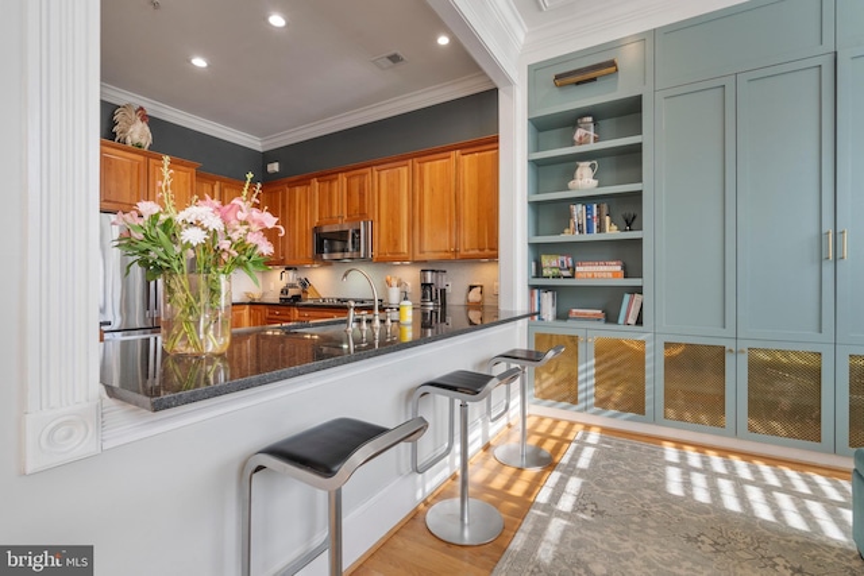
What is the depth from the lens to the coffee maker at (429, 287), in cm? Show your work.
Edges: (428, 268), (429, 306)
True size across the line of sight ≈ 38.0 cm
Apparent size = √((429 − 428)² + (306 − 268)²) = 38 px
Focal length ≈ 400 px
Depth = focal length × true size / apparent size = 400 × 38.0 / 38 = 400.0 cm
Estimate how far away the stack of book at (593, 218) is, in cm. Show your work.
Edges: (569, 224), (612, 223)
True size across the line of sight ≈ 34.4 cm
Apparent size = √((612 − 569)² + (224 − 223)²) = 43 px
Depth = focal length × true size / apparent size = 400 × 34.4 / 43 = 320.0 cm
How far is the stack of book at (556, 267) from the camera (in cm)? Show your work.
Edges: (540, 265), (574, 265)
True size across the line of sight ≈ 28.4 cm
Apparent size = 574 − 540 = 34 px
Depth = focal length × true size / apparent size = 400 × 28.4 / 34 = 334.1 cm
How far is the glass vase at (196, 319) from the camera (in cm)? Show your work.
Edges: (194, 272), (194, 355)
True size across the line of sight ≈ 25.2 cm
Apparent size = 355 − 272 = 83 px
Depth = focal length × true size / apparent size = 400 × 25.2 / 83 = 121.4 cm
